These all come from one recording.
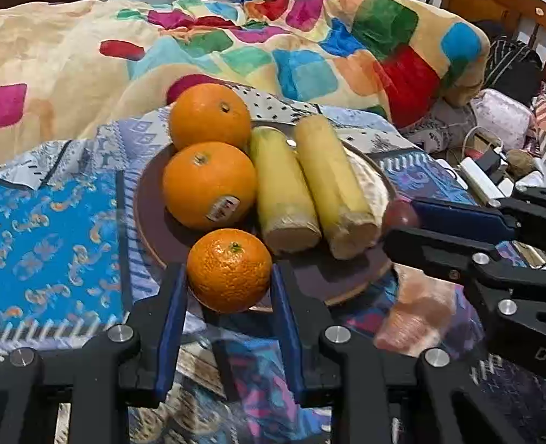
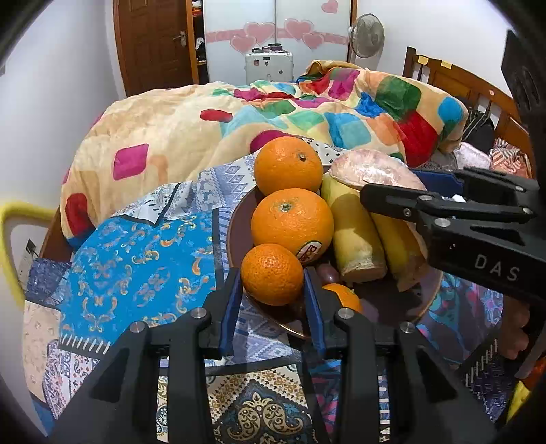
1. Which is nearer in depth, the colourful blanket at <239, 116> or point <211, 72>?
The colourful blanket at <239, 116>
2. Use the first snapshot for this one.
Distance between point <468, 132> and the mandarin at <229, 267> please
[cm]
72.6 centimeters
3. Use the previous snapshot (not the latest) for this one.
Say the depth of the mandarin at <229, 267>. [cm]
11.5 centimeters
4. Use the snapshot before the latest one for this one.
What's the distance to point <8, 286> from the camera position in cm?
16.8 centimeters
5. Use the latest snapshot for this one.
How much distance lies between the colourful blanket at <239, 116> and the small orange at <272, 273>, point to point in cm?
38.9 centimeters
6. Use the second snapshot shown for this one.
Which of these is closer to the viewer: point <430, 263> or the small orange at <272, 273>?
Point <430, 263>
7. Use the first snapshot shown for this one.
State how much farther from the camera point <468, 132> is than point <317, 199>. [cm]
43.3 centimeters
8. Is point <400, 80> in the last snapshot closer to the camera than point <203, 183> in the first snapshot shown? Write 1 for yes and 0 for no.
0
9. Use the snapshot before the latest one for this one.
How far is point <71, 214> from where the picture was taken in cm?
21.5 centimeters
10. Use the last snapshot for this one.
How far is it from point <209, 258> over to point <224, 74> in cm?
189.7 centimeters
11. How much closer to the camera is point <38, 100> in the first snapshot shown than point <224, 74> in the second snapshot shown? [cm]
112.8 centimeters
